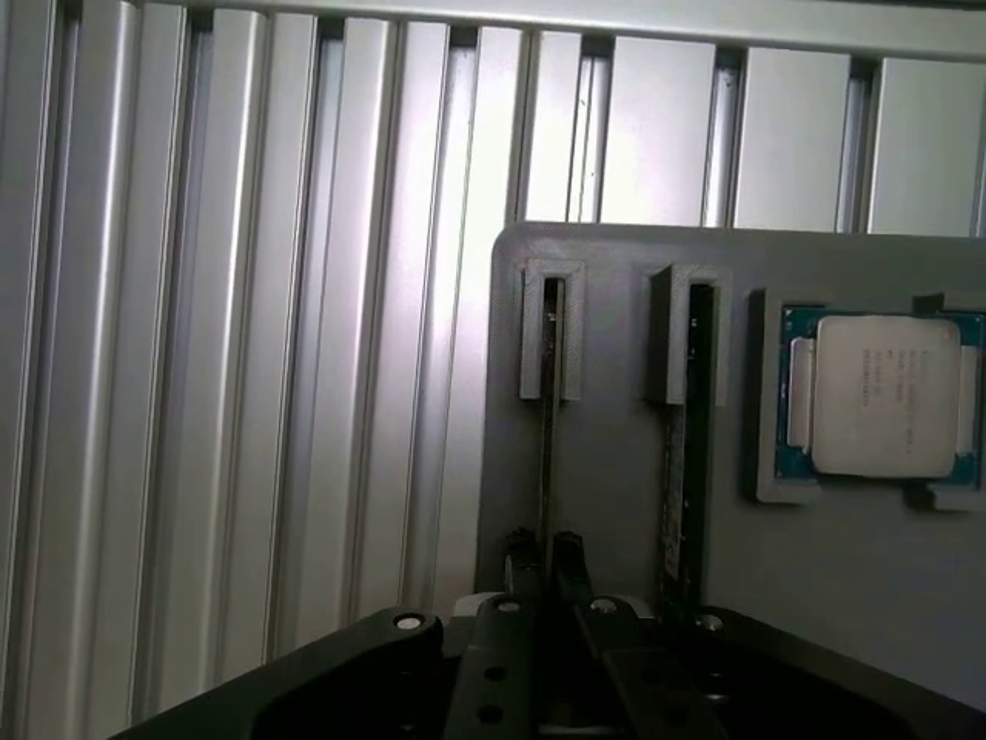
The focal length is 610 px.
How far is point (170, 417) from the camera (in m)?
0.18
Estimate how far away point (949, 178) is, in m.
0.18
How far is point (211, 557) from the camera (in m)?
0.18
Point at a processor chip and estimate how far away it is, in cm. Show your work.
Position in the image: (885, 415)
Endpoints: (882, 477), (888, 317)
Size in pixels = √((888 − 882)² + (477 − 317)²) = 160 px
Physical size ≈ 4.2 cm
Depth = focal length × physical size / size in pixels = 610 × 4.2 / 160 = 16.0 cm
